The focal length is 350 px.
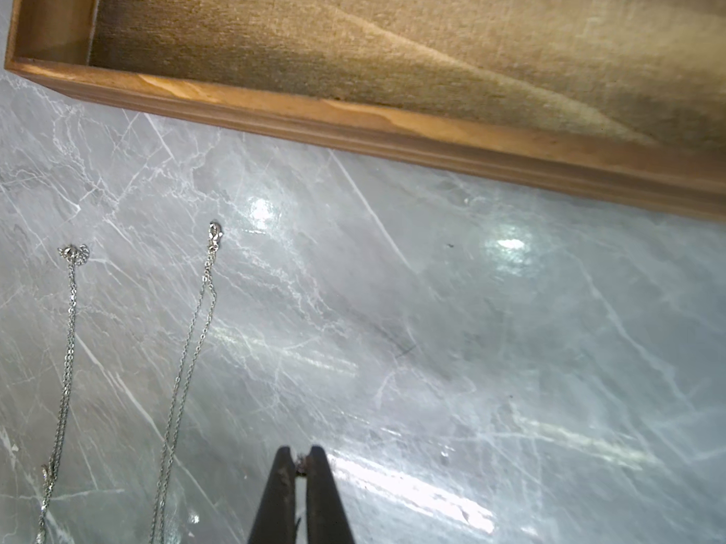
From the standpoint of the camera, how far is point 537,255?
0.459 feet

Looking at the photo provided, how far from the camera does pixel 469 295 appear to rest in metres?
0.14

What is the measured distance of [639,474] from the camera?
0.14 meters

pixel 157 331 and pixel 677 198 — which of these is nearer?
pixel 677 198

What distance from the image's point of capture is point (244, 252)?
15.9cm

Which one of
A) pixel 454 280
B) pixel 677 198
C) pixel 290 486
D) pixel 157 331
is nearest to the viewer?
pixel 290 486

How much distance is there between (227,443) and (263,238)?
0.10 m

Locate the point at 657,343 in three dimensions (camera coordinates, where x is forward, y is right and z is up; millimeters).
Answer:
(135, 94, -22)

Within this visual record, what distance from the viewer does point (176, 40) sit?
159 mm

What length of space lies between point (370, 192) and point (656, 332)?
10.6 cm

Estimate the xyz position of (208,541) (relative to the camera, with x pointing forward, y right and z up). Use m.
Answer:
(0.168, -0.078, -0.127)

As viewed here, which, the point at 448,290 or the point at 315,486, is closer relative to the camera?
the point at 315,486

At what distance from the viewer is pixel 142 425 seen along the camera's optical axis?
0.17 meters

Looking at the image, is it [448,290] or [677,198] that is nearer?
[677,198]

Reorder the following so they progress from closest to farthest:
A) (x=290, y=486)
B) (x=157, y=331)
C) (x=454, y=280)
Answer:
(x=290, y=486) → (x=454, y=280) → (x=157, y=331)

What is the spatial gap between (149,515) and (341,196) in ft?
0.61

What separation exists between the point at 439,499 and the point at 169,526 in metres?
0.14

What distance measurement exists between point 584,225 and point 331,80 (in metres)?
0.11

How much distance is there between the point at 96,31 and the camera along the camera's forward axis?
16.7 cm

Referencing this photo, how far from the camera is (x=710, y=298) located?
5.22 inches

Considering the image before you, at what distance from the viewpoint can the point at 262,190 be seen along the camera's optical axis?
0.515 feet

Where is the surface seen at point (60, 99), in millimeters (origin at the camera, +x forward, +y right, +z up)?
(177, -178, 96)

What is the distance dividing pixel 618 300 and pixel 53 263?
27.3 cm
